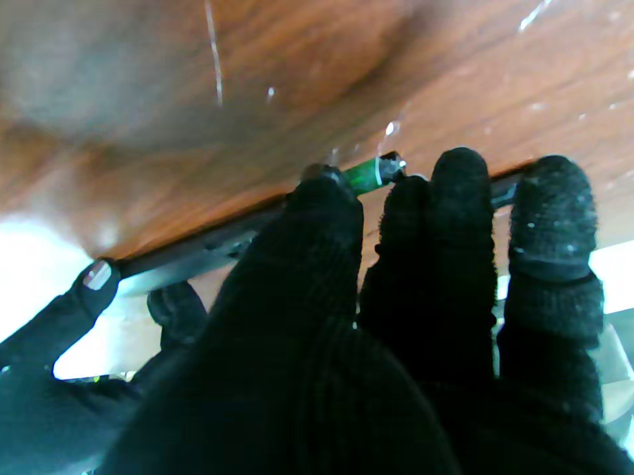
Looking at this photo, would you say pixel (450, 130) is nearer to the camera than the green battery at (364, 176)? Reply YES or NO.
NO
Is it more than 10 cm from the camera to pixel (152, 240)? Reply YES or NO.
YES
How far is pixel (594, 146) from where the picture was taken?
~17.4 cm
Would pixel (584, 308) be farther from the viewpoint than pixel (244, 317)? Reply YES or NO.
YES
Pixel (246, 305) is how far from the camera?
~7.1 cm
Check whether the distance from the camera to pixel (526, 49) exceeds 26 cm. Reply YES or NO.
NO
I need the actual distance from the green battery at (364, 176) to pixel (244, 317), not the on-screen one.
~7.2 cm
